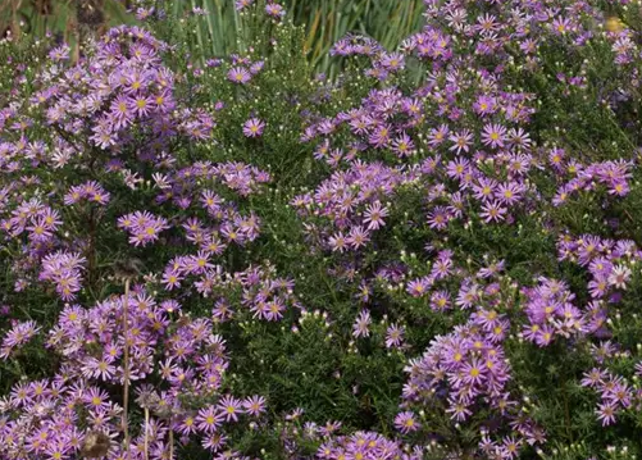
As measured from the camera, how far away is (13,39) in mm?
4593

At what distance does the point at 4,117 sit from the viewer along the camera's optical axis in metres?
3.51

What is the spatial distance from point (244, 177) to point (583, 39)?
0.96 metres

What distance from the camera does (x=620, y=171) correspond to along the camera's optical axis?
2780mm

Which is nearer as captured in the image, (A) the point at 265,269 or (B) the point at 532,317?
(B) the point at 532,317

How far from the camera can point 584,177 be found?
2.80m

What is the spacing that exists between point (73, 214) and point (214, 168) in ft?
1.18

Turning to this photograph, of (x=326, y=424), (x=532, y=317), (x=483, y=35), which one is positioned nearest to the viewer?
(x=532, y=317)

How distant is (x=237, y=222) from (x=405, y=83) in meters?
0.79

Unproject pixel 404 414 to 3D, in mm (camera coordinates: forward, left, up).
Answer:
(2632, -163, -362)

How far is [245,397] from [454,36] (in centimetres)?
117

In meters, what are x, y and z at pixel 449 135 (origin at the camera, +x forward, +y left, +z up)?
(3.14, -0.30, 0.22)

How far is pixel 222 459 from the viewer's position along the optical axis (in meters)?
2.72

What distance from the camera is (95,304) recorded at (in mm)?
3051

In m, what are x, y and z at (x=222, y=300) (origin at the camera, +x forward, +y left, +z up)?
(2.91, 0.21, -0.15)

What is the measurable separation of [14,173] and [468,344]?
141 cm

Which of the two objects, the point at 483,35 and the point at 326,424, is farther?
the point at 483,35

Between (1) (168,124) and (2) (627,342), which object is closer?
(2) (627,342)

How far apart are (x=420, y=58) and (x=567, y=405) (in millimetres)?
1251

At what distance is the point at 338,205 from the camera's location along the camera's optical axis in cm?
293

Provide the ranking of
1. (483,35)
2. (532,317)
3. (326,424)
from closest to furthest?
(532,317) → (326,424) → (483,35)

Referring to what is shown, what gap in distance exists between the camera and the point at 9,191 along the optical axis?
3126mm

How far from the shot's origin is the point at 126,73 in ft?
9.63
